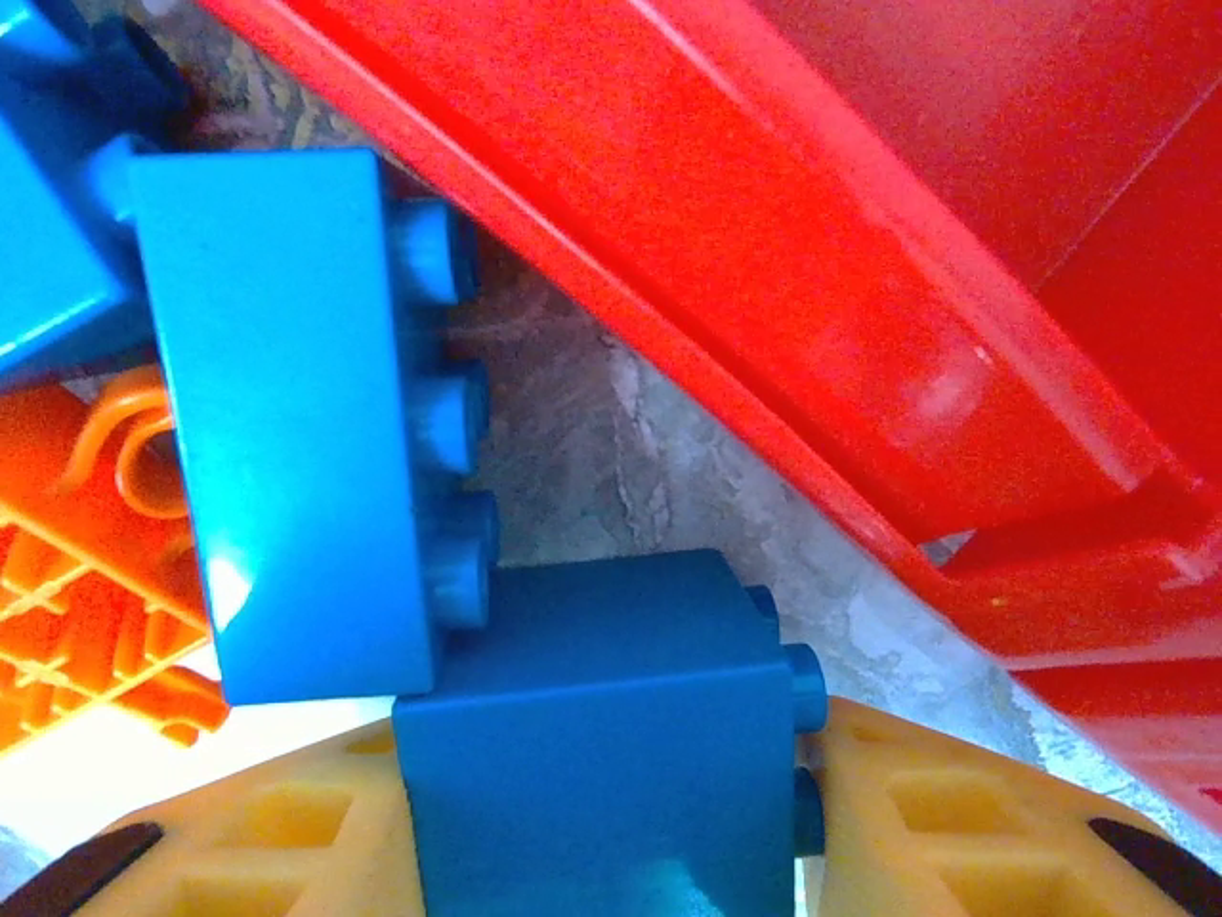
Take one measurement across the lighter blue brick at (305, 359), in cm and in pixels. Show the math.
Physical span ~ 4.7 cm
Edges: (281, 151), (345, 697)
Span in pixels = sqrt((345 - 281)**2 + (697 - 151)**2) = 550 px
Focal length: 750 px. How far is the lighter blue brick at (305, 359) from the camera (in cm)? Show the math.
Depth = focal length * physical span / span in pixels = 750 * 4.7 / 550 = 6.4 cm
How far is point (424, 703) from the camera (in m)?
0.070
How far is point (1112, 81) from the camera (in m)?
0.088
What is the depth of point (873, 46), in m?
0.085
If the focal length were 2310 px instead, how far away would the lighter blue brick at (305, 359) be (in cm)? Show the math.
Depth = focal length * physical span / span in pixels = 2310 * 4.7 / 550 = 19.7 cm
